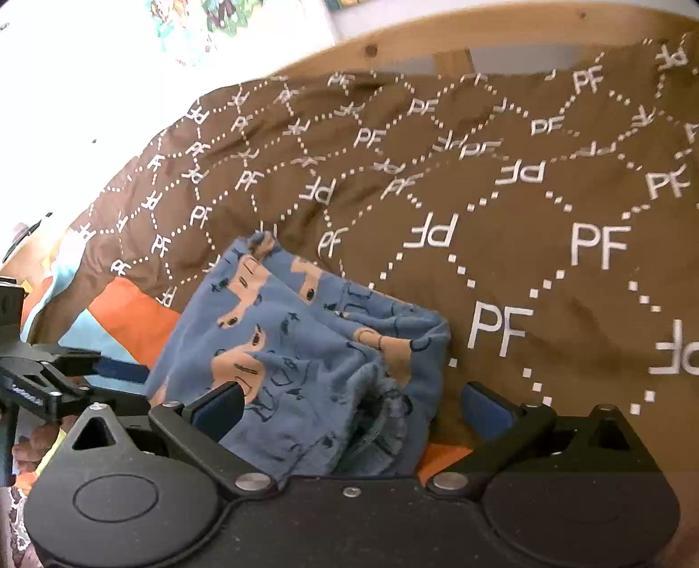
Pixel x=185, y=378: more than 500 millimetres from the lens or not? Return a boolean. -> False
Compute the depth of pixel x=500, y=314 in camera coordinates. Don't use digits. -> One hundred fifty-eight millimetres
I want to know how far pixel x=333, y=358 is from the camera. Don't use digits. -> One hundred fifty-six millimetres
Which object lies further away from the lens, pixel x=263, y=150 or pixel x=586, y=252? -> Pixel x=263, y=150
